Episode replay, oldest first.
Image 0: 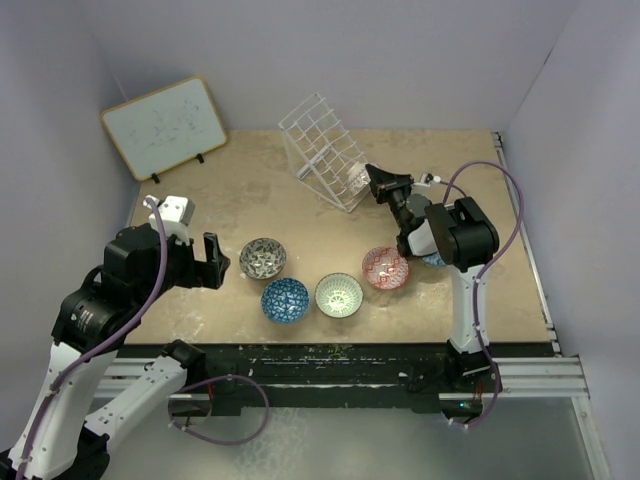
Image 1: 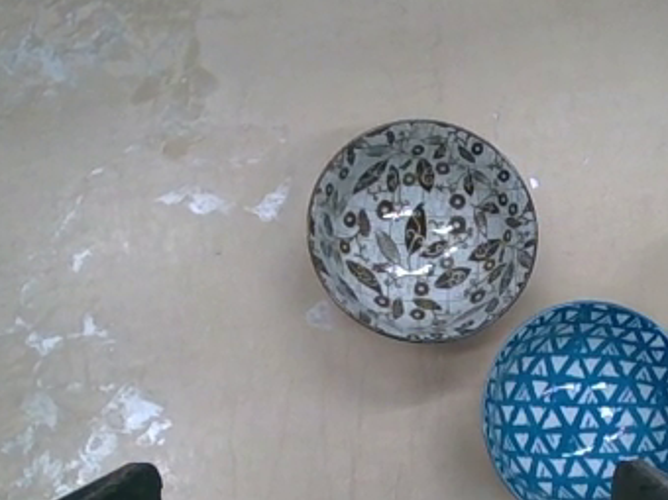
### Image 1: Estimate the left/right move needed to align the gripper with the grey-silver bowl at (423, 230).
I'd say 8mm right.

